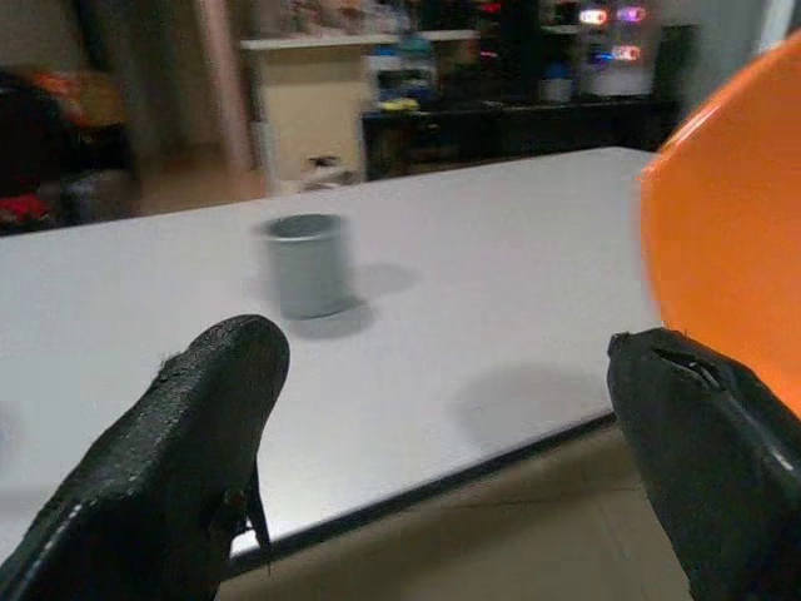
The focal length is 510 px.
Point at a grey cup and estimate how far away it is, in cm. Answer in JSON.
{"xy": [309, 263], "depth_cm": 42.0}
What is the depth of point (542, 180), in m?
0.875
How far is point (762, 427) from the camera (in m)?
0.064
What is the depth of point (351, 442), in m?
0.301
